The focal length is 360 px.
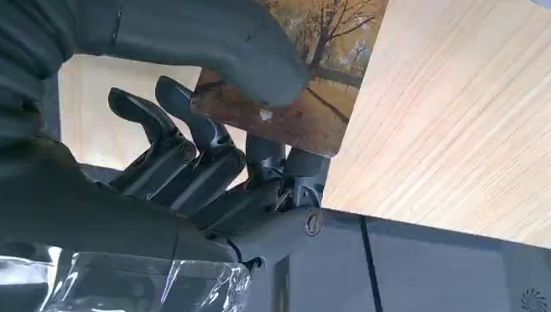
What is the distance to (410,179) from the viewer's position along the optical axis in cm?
23.3

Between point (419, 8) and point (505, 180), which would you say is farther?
point (505, 180)

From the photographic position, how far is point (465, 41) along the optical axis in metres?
0.16

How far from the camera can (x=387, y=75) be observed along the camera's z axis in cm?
17.5

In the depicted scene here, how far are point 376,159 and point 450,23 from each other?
9.1 centimetres

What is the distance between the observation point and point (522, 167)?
0.739 ft

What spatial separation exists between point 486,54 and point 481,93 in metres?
0.03

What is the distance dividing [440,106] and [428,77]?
0.073ft

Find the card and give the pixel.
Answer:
(298, 40)

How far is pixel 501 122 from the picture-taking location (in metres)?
0.20

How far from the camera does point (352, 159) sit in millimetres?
219

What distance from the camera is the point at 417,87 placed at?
0.18 m

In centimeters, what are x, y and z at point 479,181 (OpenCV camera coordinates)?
(13.6, 1.7, 23.6)

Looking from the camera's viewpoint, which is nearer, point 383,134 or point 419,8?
point 419,8

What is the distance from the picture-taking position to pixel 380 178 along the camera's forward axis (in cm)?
23.2

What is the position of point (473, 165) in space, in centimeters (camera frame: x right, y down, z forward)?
(12.5, 0.6, 22.3)

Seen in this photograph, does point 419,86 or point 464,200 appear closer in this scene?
point 419,86

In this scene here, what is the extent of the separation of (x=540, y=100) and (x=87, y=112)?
0.778 feet
